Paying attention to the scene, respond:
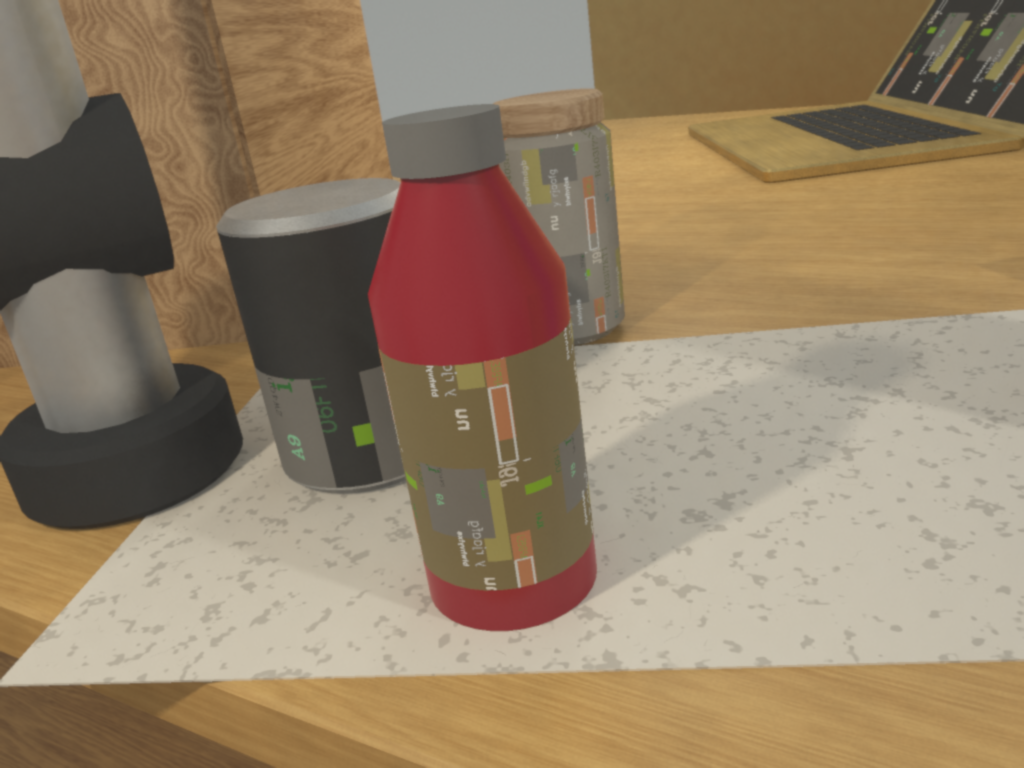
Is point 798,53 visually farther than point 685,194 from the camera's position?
Yes

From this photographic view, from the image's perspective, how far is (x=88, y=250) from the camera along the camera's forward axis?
0.305 m

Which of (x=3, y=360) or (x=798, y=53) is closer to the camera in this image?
(x=3, y=360)

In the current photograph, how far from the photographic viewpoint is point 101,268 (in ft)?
1.035

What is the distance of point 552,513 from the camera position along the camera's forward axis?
0.234 meters

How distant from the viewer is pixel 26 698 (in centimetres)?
150.1

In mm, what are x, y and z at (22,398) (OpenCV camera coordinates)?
(-280, 8, 479)

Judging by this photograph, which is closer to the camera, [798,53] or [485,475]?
[485,475]

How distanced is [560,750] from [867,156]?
0.666 meters

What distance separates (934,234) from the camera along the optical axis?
0.539 m

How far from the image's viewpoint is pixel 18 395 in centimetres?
48.5

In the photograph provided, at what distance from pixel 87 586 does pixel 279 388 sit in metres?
0.095

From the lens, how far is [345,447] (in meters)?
0.317

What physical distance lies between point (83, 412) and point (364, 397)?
114mm

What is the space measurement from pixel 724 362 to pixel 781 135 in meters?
0.569

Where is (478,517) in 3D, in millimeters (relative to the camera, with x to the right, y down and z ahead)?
(-9, 36, 229)

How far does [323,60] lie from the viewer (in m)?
0.653
